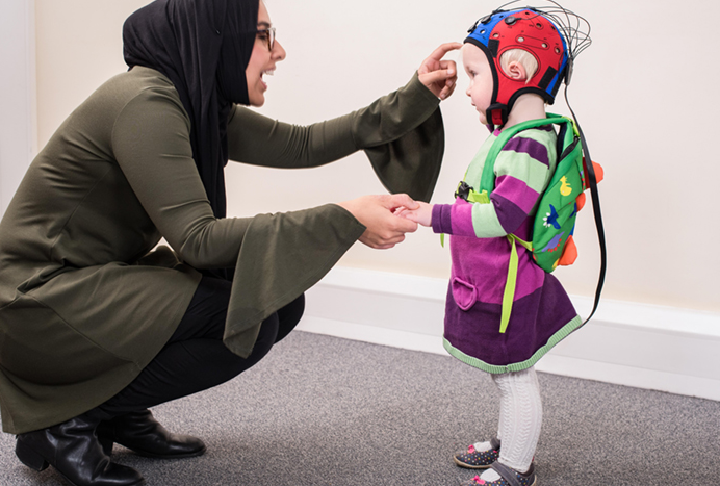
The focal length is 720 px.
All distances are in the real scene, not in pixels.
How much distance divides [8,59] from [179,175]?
121 centimetres

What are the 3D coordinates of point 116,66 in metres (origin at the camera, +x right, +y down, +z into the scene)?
(-0.89, -0.64, 2.62)

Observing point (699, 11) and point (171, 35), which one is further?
point (699, 11)

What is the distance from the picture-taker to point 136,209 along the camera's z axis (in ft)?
4.94

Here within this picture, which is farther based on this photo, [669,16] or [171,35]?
[669,16]

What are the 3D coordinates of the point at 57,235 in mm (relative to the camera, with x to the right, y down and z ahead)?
(-603, -15, 1446)

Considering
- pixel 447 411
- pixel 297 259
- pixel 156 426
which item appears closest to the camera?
pixel 297 259

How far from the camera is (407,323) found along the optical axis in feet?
8.30

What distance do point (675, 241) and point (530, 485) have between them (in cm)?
106

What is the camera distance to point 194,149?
4.92 feet

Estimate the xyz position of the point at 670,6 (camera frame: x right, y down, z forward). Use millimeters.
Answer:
(933, -709, 2137)

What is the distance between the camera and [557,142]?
4.74 ft

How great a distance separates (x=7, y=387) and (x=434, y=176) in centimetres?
103

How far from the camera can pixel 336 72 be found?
8.89 ft

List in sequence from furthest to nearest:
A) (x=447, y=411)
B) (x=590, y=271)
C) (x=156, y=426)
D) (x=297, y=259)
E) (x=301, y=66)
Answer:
(x=301, y=66) > (x=590, y=271) > (x=447, y=411) > (x=156, y=426) > (x=297, y=259)

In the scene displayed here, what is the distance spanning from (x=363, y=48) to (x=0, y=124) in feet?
4.08

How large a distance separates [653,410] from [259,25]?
1481 mm

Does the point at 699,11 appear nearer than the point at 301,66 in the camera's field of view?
Yes

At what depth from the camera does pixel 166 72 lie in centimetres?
146

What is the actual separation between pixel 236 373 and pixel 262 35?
0.72 metres

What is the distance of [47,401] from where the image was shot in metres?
1.47

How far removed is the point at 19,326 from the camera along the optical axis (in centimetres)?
142

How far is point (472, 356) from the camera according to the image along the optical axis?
1497 mm
